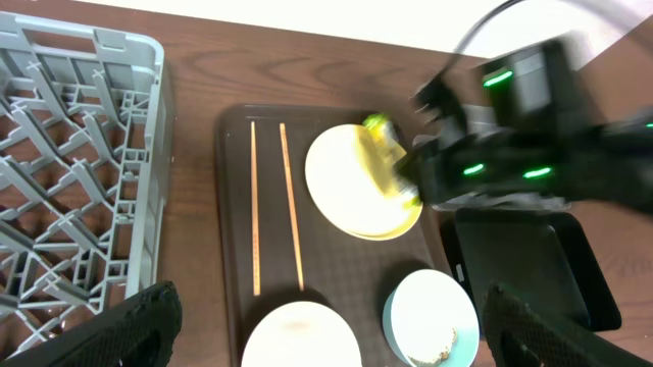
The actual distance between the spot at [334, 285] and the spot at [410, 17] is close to 51 centimeters.
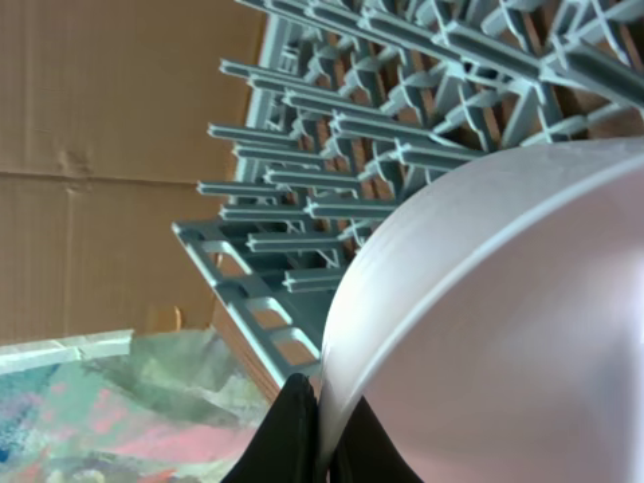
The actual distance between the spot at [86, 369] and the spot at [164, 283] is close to 15 centimeters.
